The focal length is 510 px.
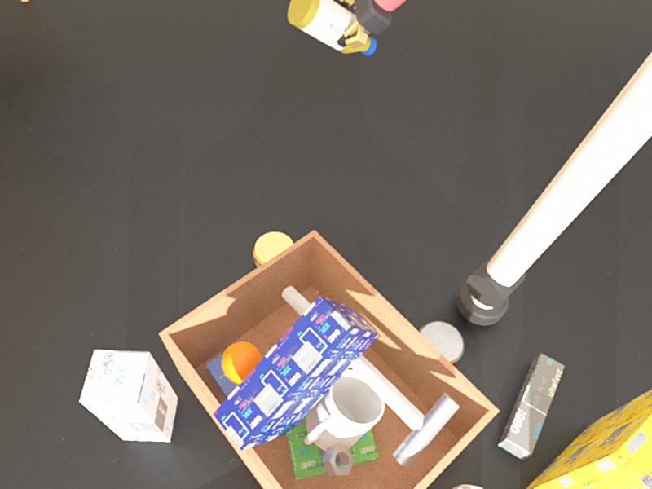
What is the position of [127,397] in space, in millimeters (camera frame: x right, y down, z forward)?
(-258, 199, 658)

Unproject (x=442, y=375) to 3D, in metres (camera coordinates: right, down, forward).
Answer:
(0.175, 0.196, 0.760)

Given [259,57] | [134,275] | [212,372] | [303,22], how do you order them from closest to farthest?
[303,22]
[212,372]
[134,275]
[259,57]

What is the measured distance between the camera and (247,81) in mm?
1341

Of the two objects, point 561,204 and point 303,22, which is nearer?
point 561,204

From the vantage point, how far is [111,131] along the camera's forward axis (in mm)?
1213

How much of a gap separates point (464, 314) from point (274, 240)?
1.302ft

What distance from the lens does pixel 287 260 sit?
2.792 feet

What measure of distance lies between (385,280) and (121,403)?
1.773 feet

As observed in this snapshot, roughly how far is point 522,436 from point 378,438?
23.1 centimetres

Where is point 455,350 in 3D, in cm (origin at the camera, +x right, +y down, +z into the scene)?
(23.0, 18.8, 89.7)

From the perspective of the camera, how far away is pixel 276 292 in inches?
35.69

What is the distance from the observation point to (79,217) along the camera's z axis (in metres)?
1.067

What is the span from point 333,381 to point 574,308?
0.556m

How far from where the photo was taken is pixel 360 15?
768 mm

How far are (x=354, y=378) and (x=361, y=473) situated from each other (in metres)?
0.160

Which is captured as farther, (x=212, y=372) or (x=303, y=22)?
(x=212, y=372)

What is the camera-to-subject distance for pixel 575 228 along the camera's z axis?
111.0 cm

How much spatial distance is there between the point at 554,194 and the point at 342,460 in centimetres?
48.4

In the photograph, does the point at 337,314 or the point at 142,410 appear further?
the point at 142,410

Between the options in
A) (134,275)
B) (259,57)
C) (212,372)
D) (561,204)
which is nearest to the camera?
(561,204)

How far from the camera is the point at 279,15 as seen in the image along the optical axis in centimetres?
152.0

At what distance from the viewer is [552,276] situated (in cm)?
103.7
